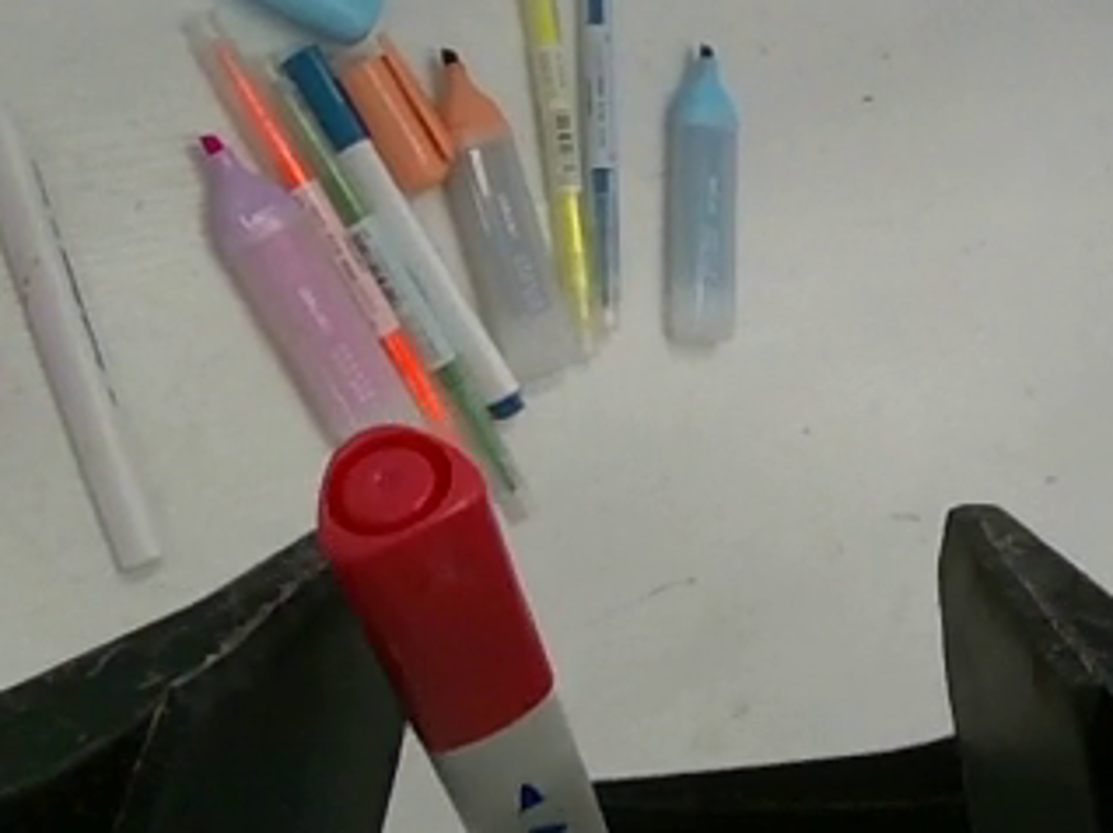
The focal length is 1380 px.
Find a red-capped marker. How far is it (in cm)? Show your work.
Location: (407, 523)
Edge pixels: (403, 704), (544, 653)
Size in pixels = √((544 - 403)² + (704 - 653)²) = 150 px
Physical size ≈ 1.2 cm
Depth = focal length · physical size / size in pixels = 1380 · 1.2 / 150 = 11.0 cm
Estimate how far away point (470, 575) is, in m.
0.105
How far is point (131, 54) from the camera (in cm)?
36.9
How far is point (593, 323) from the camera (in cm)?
44.5
